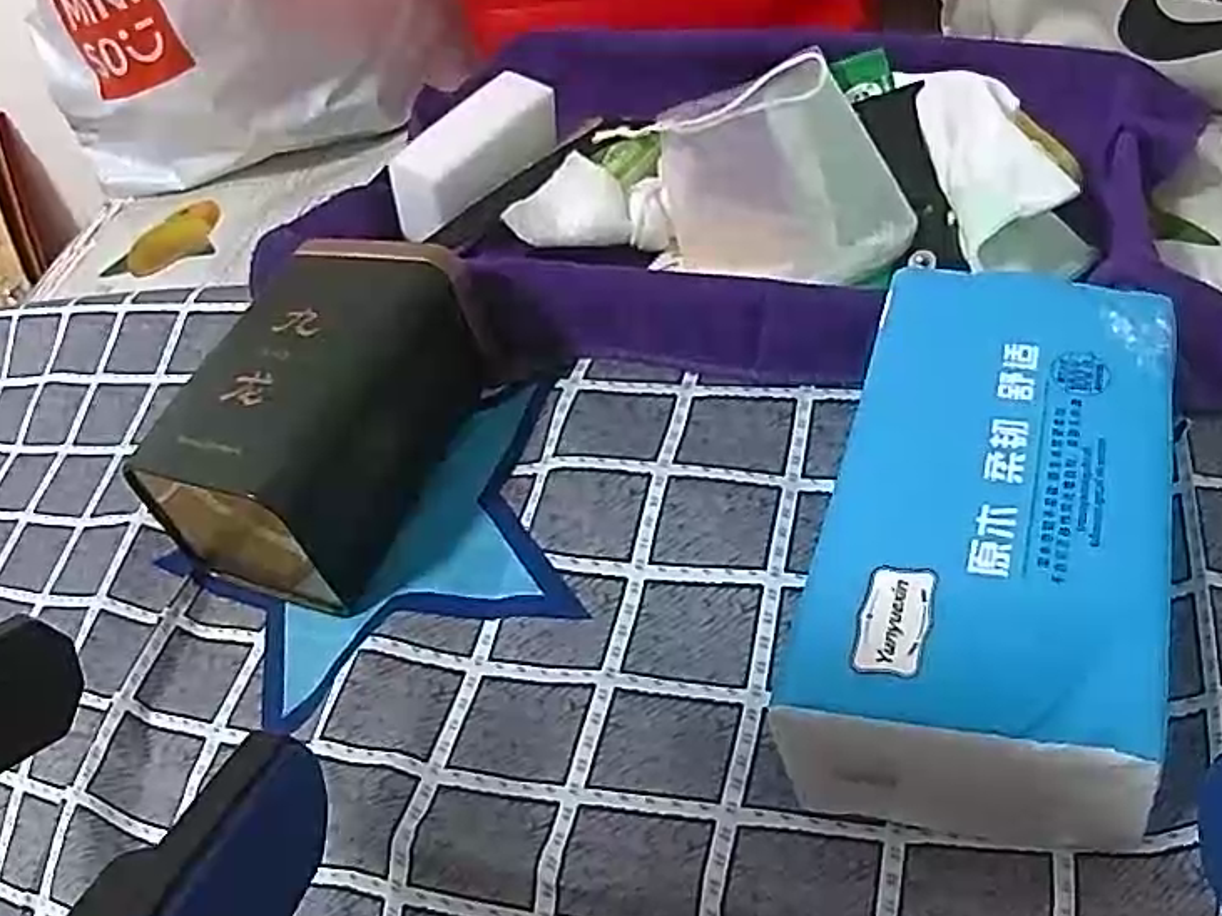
Does the left half of the photo contain less or more of the blue tissue pack than the right half?
Answer: Less.
To get the blue tissue pack centred in the shot as soon as possible, should the camera turn right or left?
Answer: Right.
